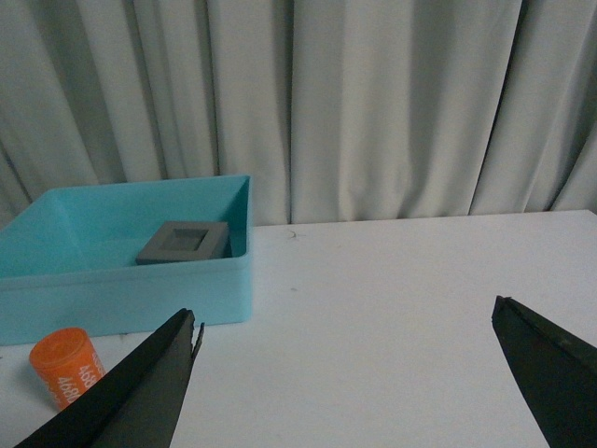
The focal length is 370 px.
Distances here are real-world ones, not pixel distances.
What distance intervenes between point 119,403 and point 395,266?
0.511 meters

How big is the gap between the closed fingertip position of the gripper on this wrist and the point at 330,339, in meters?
0.350

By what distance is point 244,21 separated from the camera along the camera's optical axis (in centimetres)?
47.0

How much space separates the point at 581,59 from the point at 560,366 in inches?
24.05

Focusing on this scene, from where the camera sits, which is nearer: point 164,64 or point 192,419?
point 192,419

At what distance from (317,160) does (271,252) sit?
0.161 meters

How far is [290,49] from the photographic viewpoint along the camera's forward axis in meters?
0.508

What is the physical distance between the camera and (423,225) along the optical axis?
0.641m

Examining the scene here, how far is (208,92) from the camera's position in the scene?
0.526 meters

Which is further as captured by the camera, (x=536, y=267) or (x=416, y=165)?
(x=416, y=165)

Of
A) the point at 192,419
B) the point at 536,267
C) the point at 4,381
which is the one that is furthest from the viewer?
the point at 536,267

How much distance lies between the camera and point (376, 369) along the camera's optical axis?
39.6 cm

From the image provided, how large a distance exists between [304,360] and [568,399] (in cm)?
35.3

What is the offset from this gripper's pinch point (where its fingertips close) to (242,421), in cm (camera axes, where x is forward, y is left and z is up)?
(25.0, 6.2, -16.1)

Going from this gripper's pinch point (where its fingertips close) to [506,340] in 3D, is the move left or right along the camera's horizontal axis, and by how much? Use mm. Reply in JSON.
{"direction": "right", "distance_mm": 46}

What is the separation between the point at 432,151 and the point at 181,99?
38.3 centimetres

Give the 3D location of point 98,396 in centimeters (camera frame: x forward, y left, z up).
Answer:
(6.8, 3.7, -3.1)

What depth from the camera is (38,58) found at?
481 millimetres

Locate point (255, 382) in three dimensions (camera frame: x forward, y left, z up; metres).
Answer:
(0.387, 0.046, -0.161)

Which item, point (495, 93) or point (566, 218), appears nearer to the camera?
point (495, 93)

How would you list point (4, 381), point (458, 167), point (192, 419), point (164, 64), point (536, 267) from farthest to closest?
point (458, 167) > point (536, 267) > point (164, 64) > point (4, 381) > point (192, 419)

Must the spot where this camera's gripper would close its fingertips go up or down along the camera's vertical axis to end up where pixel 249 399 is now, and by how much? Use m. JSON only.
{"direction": "down", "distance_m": 0.148}

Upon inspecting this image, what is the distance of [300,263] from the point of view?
22.02 inches

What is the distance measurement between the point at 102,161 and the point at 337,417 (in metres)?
0.508

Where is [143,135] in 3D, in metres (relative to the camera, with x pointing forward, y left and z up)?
(0.552, 0.233, 0.138)

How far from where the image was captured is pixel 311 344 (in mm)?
427

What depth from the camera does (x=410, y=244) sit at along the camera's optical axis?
0.595 metres
